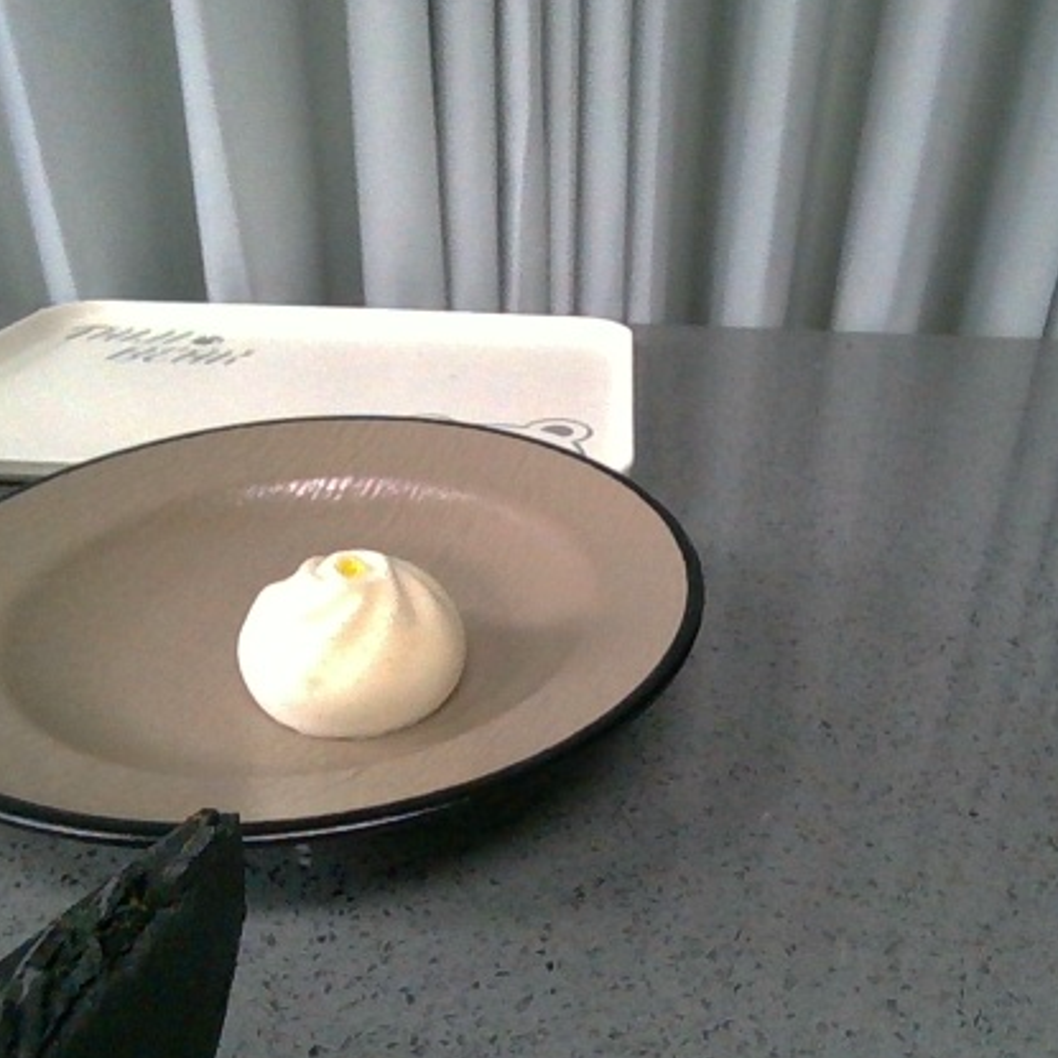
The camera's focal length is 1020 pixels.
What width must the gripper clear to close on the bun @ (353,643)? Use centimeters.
5.8 cm or so.
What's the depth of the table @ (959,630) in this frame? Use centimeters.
35.6 cm, roughly.
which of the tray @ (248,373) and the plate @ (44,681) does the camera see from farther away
I'd go with the tray.
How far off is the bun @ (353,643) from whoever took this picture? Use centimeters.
Somewhere near 24.6 cm.
